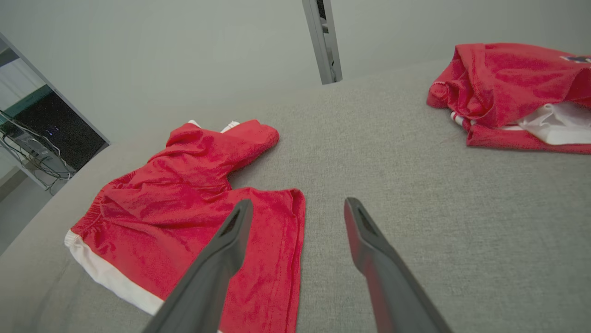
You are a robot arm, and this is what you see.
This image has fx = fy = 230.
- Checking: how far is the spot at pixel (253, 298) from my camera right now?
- ~7 inches
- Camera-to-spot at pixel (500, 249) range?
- ~6 inches
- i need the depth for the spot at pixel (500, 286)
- ~6 inches
